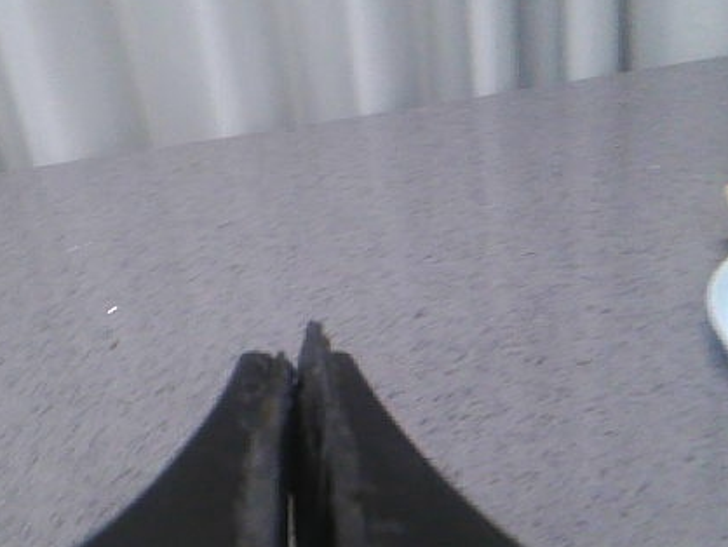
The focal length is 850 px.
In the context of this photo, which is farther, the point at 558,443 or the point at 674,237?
the point at 674,237

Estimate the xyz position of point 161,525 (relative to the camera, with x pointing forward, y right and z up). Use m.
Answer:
(0.075, -0.018, -0.022)

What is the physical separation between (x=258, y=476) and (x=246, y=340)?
0.394 meters

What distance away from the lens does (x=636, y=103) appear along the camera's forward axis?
72.0cm

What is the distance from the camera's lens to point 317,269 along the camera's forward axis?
1.754 ft

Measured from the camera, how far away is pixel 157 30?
2.377ft

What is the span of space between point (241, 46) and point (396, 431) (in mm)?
685

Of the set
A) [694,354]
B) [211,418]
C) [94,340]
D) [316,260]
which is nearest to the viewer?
[211,418]

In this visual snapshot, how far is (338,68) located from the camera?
766mm

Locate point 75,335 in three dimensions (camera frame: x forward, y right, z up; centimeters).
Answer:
(50.0, -17.1, -3.7)

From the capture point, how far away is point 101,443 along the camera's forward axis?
1.356ft

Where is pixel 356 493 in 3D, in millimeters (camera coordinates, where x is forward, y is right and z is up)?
(83, -1, -21)

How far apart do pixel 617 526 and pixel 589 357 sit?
0.352 feet

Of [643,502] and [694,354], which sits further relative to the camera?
[694,354]

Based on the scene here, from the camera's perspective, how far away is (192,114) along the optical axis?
0.764 metres

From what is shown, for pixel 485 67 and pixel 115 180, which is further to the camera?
pixel 485 67

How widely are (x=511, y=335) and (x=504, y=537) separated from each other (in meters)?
0.384

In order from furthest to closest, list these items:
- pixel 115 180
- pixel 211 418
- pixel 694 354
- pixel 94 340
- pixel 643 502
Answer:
pixel 115 180
pixel 94 340
pixel 694 354
pixel 643 502
pixel 211 418

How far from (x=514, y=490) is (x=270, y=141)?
45.5 cm

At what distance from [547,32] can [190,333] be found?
0.475 metres

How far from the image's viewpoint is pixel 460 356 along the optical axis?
444 millimetres

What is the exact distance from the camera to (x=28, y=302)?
0.542 metres

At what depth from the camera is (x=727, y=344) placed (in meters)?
0.403
